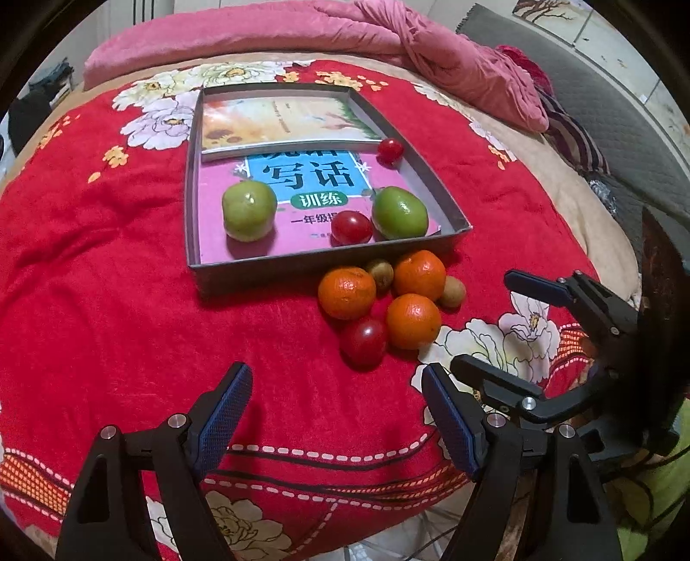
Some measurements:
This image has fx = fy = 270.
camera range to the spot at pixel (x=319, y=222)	21.0 cm
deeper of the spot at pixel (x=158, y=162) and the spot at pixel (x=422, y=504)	the spot at pixel (x=158, y=162)
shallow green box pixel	not in this picture
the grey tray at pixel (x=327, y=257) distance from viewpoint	17.1 cm
